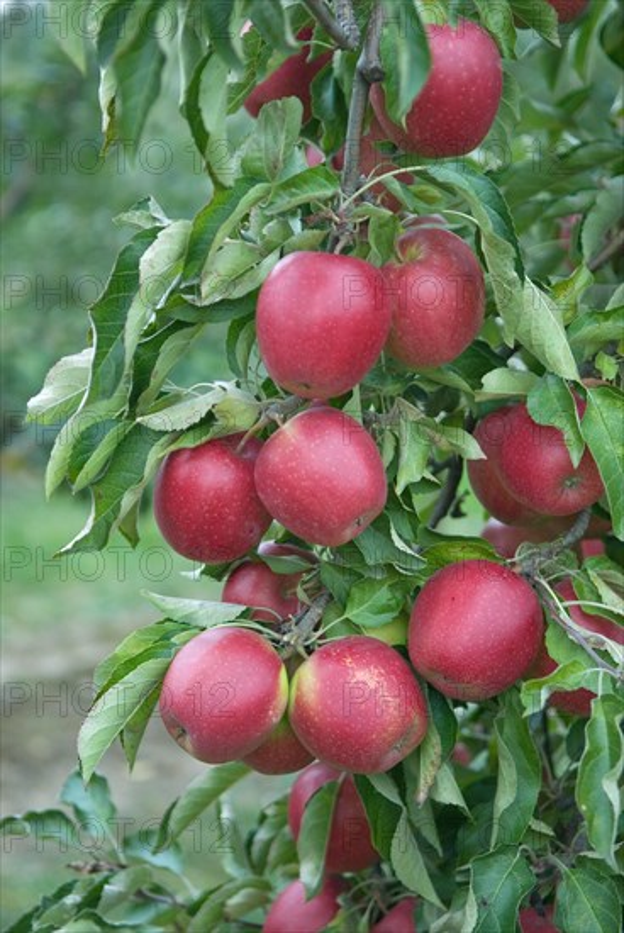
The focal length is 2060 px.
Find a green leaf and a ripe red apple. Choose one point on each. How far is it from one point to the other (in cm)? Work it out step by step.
Green leaf: at (514, 774), depth ≈ 114.0 cm
Ripe red apple: at (321, 323), depth ≈ 107.0 cm
Offset in the image plane ≈ 26.7 cm
Depth offset = 114.0 - 107.0 = 7.0 cm
Total distance = √(offset in the image plane² + depth offset²) = √(26.7² + 7.0²) = 27.6 cm
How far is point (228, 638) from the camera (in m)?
1.110
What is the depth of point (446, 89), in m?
1.103
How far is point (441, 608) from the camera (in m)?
1.124
